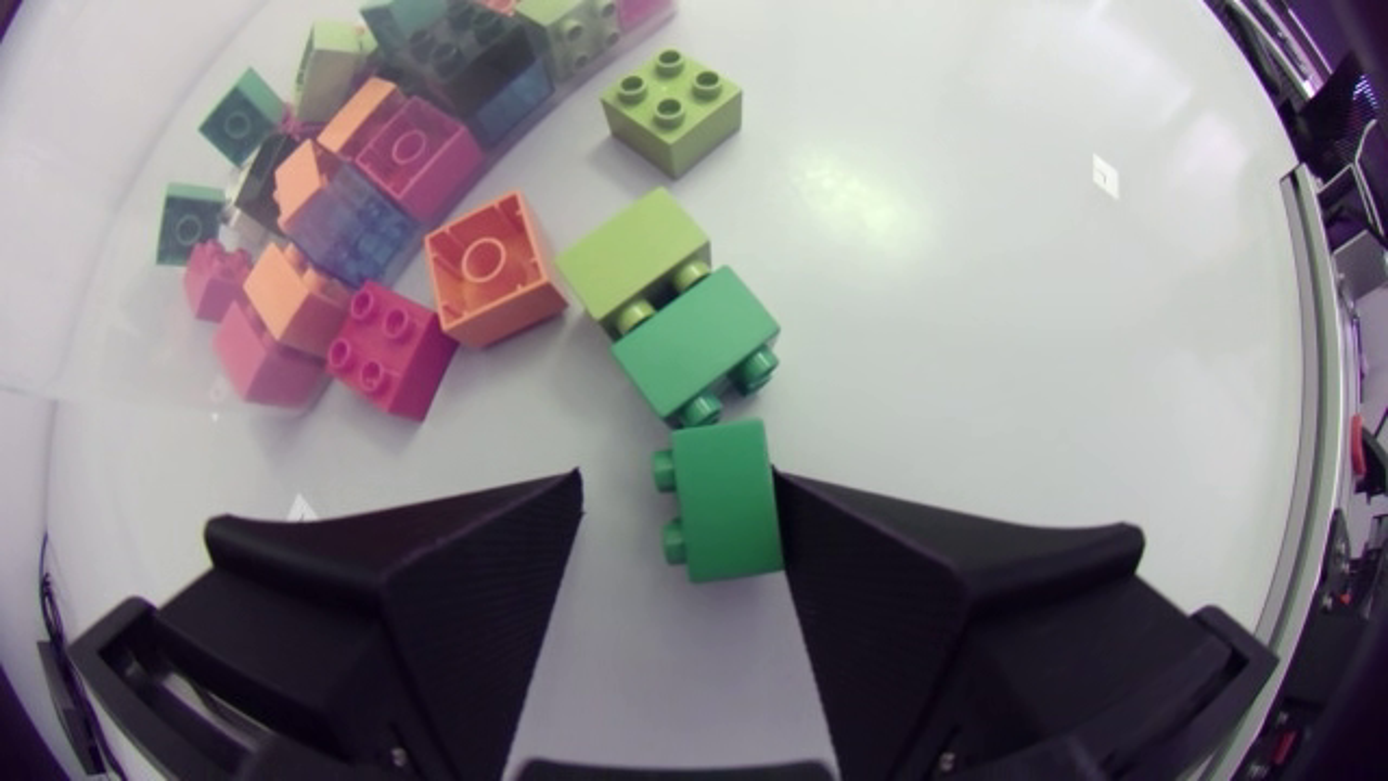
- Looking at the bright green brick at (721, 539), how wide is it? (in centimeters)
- 1.9 centimeters
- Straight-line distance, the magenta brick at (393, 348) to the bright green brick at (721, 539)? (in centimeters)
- 10.2 centimeters
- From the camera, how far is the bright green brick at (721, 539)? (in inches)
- 3.7 inches
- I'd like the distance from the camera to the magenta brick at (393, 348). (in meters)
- 0.124 meters
